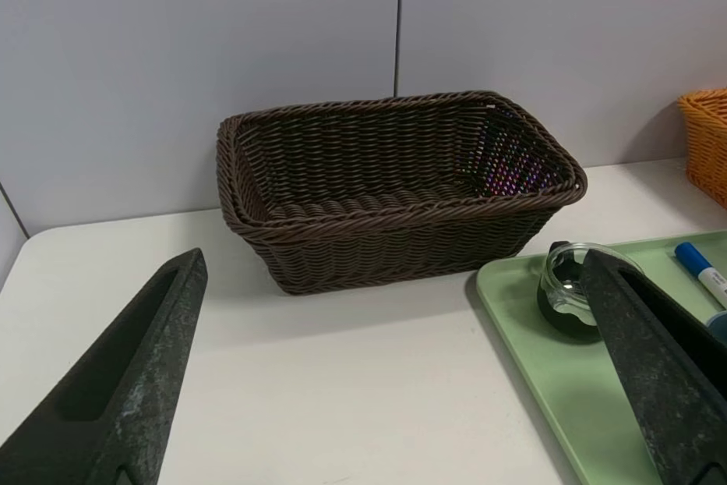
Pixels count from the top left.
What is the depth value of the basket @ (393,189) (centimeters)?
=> 55.8
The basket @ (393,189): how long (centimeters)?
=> 28.9
